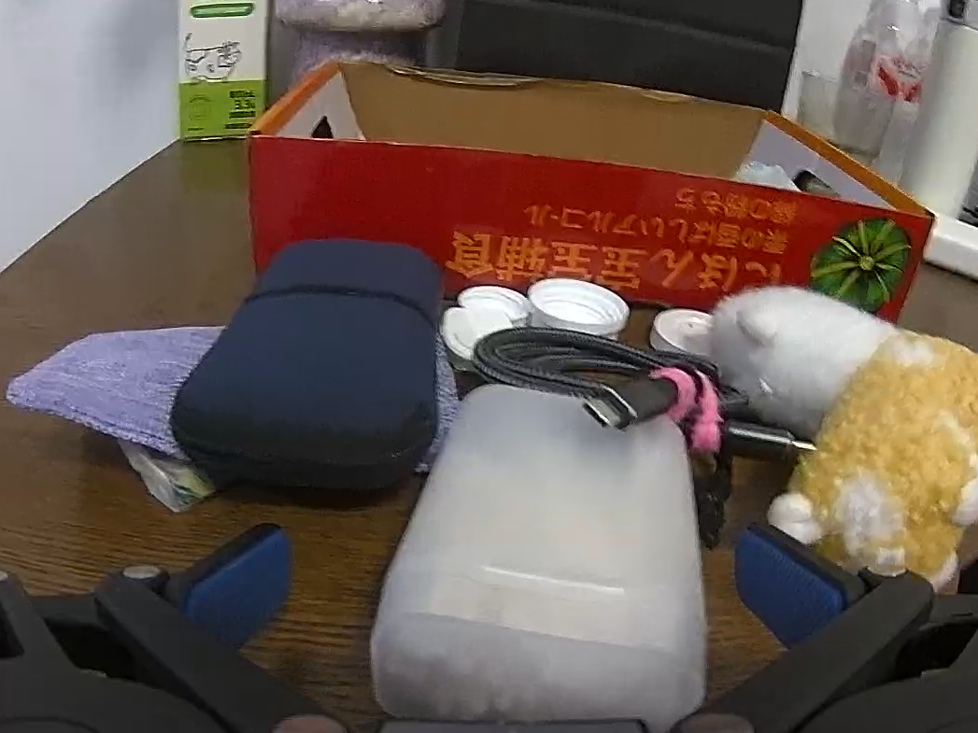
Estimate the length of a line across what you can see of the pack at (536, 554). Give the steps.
True span ≈ 6.3 cm
Endpoints: (396, 549), (702, 562)
Span in the image = √((702 - 396)² + (562 - 549)²) = 306 px
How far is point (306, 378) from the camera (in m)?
0.179
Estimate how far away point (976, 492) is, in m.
0.154
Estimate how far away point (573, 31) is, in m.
0.470
